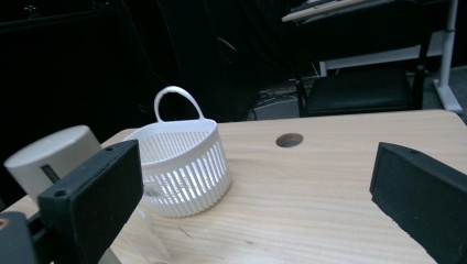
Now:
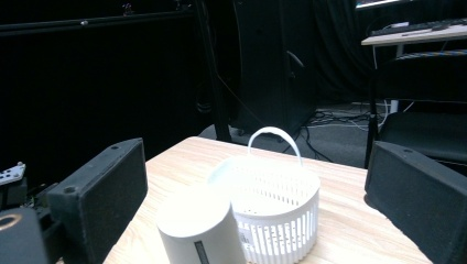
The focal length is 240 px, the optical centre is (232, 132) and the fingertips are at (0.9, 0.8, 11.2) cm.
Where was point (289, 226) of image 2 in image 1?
[190, 167]
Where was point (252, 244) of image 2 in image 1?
[164, 196]
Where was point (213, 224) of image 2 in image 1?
[59, 148]
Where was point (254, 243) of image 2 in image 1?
[165, 194]
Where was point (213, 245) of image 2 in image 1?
[64, 168]
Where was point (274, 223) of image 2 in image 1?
[175, 167]
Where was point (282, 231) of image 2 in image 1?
[186, 174]
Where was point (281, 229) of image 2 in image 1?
[184, 172]
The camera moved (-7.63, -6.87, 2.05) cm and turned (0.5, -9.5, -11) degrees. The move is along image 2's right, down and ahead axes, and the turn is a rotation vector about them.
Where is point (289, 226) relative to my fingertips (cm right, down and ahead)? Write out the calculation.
Match in image 1: (190, 167)
Lens distortion: small
Corrected for the turn = (190, 167) rotated by (-0.5, 9.5, 11) degrees = (224, 164)
Disparity in x = 224 - 289 = -65 px
Pixels from centre = 224 - 232 = -8 px
Depth = (focal length · move right - pixels from centre · move ahead) / disparity = (240 · (-7.63) - (-8) · 2.05) / (-65) = (-1831.2 - (-16.4)) / (-65) = -1814.8 / (-65) = 27.9 cm
Right of the camera = (x - centre x) · depth / focal length = (289 - 232) · 27.9 / 240 = 6.6 cm
Down from the camera = (y - centre y) · depth / focal length = (226 - 132) · 27.9 / 240 = 10.9 cm
From the fingertips = (right, down, depth) - fingertips = (6.6, 10.9, 27.9) - (0.9, 0.8, 11.2) = (5.7, 10.1, 16.7) cm
Between the fingers? no
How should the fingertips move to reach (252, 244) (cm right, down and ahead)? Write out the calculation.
Match in image 1: (164, 196)
Lens distortion: small
Corrected for the turn = (164, 196) rotated by (-0.5, 9.5, 11) degrees = (194, 186)
Disparity in x = 194 - 252 = -58 px
Pixels from centre = 194 - 232 = -38 px
Depth = (focal length · move right - pixels from centre · move ahead) / disparity = (240 · (-7.63) - (-38) · 2.05) / (-58) = (-1831.2 - (-77.9)) / (-58) = -1753.3 / (-58) = 30.2 cm
Right of the camera = (x - centre x) · depth / focal length = (252 - 232) · 30.2 / 240 = 2.5 cm
Down from the camera = (y - centre y) · depth / focal length = (244 - 132) · 30.2 / 240 = 14.1 cm
From the fingertips = (right, down, depth) - fingertips = (2.5, 14.1, 30.2) - (0.9, 0.8, 11.2) = (1.6, 13.3, 19.0) cm
Between the fingers? no
